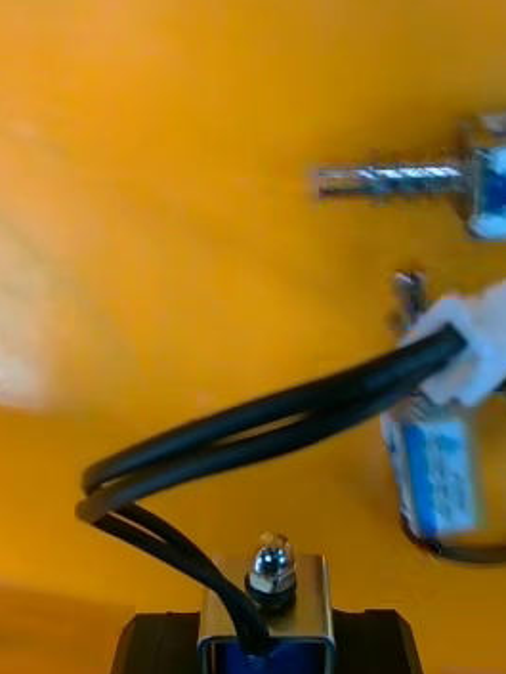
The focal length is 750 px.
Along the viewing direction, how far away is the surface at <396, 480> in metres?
0.152
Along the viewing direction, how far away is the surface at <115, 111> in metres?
0.112
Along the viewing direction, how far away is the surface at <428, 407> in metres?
0.126
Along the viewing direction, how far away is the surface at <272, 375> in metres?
0.138
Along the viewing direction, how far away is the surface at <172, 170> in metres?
0.117
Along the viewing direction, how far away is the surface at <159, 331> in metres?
0.133
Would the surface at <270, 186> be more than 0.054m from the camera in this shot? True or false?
True
